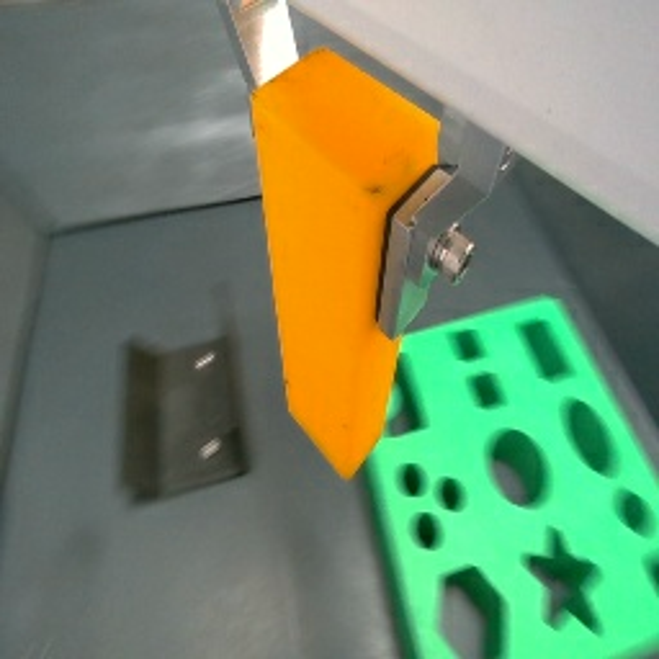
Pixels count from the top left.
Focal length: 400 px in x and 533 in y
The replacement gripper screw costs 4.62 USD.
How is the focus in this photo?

The orange piece is fairly sharp, while the background, including the bracket on the floor, is blurry.

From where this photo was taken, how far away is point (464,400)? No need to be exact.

Estimated at 36 centimeters.

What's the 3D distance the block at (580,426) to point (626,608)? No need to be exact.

About 12 centimeters, straight-line.

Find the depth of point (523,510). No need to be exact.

Estimated at 32 centimeters.

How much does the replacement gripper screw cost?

The replacement gripper screw costs 4.62 USD.

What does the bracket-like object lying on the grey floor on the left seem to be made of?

It seems to be made of metal.

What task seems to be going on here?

The gripper seems to be holding a long orange piece, perhaps to fit it into a shaped hole in the green board.

